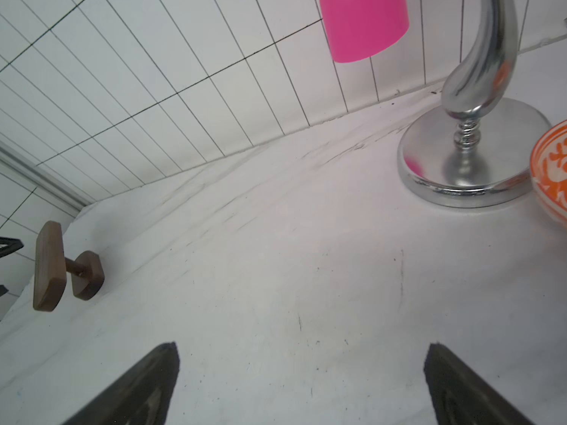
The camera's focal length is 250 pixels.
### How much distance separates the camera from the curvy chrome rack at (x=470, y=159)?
Close to 25.6 centimetres.

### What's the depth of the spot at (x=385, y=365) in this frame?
It's about 21.1 centimetres away.

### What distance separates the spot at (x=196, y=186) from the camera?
The spot at (x=196, y=186) sits about 54.7 centimetres away.

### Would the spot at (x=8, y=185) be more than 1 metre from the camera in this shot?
no

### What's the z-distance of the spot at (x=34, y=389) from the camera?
Looks like 41.7 centimetres.

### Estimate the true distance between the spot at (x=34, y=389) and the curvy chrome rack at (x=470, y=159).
The distance is about 67.5 centimetres.

